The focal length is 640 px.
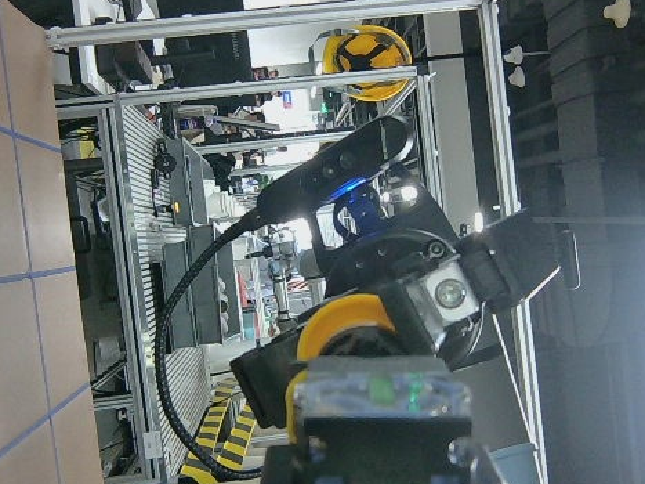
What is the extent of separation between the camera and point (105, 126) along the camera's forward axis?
1890 millimetres

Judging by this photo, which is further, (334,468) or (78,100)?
(78,100)

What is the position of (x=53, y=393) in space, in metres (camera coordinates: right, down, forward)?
(-0.474, 0.267, 1.125)

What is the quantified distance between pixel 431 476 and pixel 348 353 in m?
0.071

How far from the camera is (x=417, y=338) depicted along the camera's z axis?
0.193 metres

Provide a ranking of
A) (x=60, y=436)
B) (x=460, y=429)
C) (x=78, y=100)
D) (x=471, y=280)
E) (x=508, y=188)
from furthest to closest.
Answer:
(x=78, y=100)
(x=508, y=188)
(x=60, y=436)
(x=471, y=280)
(x=460, y=429)

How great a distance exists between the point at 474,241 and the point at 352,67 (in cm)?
195.3

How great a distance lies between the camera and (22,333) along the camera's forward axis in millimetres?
1022

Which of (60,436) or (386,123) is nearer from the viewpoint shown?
(386,123)

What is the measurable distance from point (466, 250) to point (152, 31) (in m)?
1.218

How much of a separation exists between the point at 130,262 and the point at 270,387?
173.3cm

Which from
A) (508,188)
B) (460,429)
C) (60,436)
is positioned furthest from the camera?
(508,188)

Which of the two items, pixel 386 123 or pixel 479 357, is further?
pixel 479 357

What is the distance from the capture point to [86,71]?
5.998 feet

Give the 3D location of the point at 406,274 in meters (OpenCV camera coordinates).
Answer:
(0.027, 0.011, 0.208)

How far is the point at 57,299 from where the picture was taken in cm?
119.7

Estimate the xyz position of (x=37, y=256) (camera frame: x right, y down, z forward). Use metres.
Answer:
(-0.499, 0.026, 1.125)

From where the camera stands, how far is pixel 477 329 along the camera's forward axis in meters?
0.213

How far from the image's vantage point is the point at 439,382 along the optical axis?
5.29 inches

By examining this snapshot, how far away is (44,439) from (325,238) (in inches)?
35.84

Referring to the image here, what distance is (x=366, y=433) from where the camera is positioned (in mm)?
125

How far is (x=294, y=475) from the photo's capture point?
0.130 meters

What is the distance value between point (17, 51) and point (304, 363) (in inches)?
46.07
